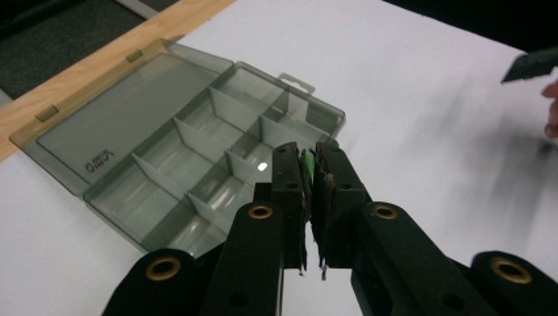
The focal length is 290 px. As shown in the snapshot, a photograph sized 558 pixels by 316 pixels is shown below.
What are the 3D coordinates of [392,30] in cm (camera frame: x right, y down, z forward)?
(16.4, -18.4, 41.0)

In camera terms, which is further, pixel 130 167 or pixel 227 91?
pixel 227 91

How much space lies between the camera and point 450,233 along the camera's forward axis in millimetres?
253

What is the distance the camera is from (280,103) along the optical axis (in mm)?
290

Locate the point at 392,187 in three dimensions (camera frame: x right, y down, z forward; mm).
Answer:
(110, 28, 276)

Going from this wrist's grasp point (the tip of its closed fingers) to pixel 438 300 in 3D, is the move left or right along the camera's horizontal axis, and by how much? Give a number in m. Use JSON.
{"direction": "right", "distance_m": 0.016}

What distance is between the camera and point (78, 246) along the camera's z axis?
0.778 ft

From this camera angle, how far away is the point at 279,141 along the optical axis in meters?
0.28

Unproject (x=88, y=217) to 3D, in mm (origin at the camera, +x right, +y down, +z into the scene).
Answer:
(-168, 53, 250)

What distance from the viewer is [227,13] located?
1.377 feet

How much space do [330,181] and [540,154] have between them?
13.41 inches

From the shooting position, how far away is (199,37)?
39.0cm

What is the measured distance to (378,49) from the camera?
0.39 meters

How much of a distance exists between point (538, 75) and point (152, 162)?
35.5cm

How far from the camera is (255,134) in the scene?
276 mm

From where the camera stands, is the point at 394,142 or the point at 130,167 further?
the point at 394,142

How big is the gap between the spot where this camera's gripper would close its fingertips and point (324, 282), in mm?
150

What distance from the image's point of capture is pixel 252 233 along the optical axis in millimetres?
65

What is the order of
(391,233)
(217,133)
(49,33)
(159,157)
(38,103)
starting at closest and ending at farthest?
1. (391,233)
2. (159,157)
3. (217,133)
4. (38,103)
5. (49,33)

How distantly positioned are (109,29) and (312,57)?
1.49 m

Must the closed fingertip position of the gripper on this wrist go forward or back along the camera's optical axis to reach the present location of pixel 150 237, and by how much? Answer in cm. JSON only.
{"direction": "forward", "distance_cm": 9.1}

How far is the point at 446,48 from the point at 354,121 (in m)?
0.20

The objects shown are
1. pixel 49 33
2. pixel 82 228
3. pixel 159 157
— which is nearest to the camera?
pixel 82 228

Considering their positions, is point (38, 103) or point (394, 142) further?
point (38, 103)

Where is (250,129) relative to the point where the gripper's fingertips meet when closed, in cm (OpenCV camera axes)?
(-3.5, -3.4, 14.8)

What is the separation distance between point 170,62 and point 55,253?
0.767 feet

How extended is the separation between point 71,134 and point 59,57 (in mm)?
1384
